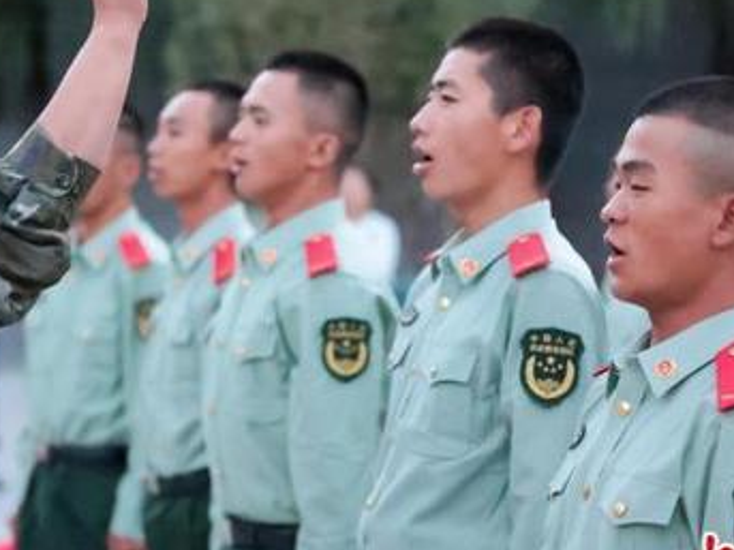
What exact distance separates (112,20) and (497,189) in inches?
89.5

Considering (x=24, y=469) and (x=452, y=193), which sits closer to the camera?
(x=452, y=193)

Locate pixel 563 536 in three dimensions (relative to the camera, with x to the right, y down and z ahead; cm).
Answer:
(25, 33, 512)

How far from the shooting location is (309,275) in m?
7.83

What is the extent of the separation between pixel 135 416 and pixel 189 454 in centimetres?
69

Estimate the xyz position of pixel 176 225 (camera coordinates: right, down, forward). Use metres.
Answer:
(-1.42, -0.37, 30.00)

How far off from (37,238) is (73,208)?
7 centimetres

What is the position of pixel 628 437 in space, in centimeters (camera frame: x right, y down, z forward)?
(33, 20, 503)

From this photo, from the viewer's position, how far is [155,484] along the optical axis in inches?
352

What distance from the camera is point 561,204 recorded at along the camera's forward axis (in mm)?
28490

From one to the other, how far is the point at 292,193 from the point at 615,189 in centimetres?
304

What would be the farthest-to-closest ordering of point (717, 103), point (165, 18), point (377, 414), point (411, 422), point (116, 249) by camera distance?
point (165, 18)
point (116, 249)
point (377, 414)
point (411, 422)
point (717, 103)

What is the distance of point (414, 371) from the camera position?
639 cm

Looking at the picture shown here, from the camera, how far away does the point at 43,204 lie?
431cm

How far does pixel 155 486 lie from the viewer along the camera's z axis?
29.3 feet

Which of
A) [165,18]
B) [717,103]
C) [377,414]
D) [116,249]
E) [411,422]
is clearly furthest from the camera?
[165,18]

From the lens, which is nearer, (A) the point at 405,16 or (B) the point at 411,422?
(B) the point at 411,422

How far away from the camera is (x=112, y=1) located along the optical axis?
14.7 ft

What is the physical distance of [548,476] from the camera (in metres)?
5.97

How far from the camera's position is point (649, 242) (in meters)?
5.11

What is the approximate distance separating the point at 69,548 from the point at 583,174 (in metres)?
19.1

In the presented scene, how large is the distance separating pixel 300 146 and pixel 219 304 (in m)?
0.59

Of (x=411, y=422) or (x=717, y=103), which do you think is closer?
(x=717, y=103)
